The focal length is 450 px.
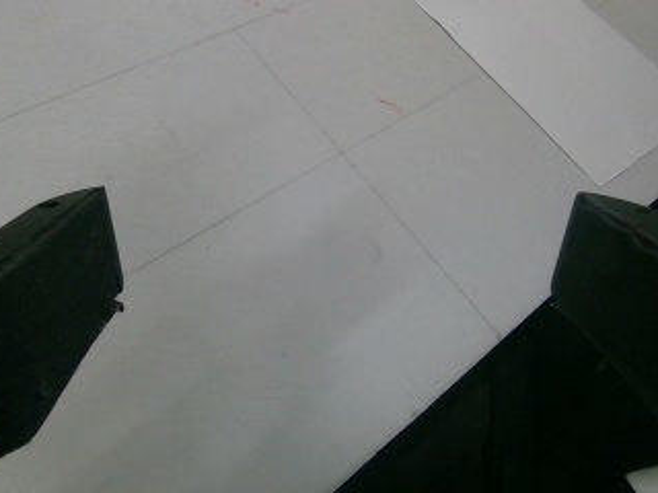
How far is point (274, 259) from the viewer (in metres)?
0.182

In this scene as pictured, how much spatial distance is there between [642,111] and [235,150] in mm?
231

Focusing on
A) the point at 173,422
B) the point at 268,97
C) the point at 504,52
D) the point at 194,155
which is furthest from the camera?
the point at 504,52

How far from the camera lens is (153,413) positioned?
5.92 inches

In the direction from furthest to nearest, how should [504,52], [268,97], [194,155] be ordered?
[504,52] > [268,97] > [194,155]

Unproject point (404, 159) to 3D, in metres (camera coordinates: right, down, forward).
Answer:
(0.036, -0.042, 0.216)

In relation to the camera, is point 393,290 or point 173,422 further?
point 393,290

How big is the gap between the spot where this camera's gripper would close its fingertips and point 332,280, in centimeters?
7.8

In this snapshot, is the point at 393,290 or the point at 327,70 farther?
the point at 327,70

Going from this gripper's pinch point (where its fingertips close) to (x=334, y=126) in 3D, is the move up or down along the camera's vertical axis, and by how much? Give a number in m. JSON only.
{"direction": "up", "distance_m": 0.053}

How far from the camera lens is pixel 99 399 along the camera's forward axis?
0.487 ft

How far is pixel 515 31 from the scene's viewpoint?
0.269 m

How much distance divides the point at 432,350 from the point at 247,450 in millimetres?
80

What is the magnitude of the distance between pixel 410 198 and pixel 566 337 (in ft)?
0.304

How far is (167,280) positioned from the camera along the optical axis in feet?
0.557

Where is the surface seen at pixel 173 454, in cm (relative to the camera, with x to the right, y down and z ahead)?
(-5.2, 7.0, 14.7)

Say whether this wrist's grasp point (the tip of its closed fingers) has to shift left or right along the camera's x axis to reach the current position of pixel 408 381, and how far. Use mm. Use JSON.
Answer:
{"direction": "right", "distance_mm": 31}

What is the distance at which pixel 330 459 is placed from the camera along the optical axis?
156 mm

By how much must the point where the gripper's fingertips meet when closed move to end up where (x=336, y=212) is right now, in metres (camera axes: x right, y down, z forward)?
(0.004, -0.010, 0.089)

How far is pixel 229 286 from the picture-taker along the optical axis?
0.174 meters

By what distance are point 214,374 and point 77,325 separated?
92mm

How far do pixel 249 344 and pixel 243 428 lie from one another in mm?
30

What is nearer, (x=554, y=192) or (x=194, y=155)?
(x=194, y=155)

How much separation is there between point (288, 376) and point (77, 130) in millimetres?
139

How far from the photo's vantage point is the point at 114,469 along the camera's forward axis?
141mm

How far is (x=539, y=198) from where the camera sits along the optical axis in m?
0.222

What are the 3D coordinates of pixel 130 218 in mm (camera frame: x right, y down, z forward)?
(-81, -11, 177)
